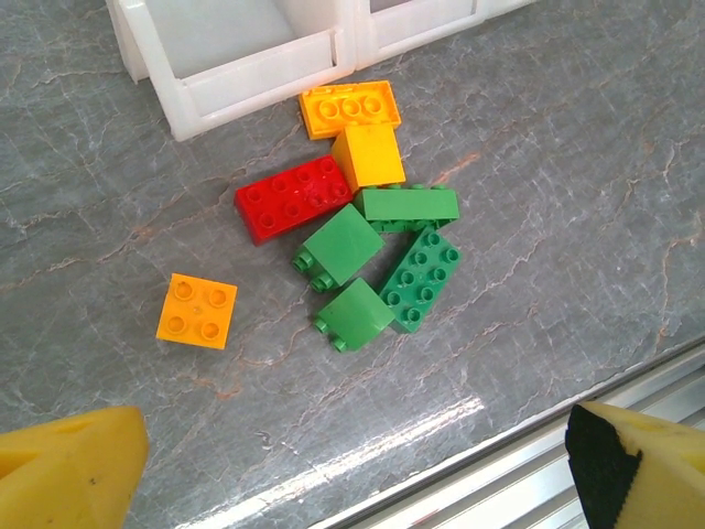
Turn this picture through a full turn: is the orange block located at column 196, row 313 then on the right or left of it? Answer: left
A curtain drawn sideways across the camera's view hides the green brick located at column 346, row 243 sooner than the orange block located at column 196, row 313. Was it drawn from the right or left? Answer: right
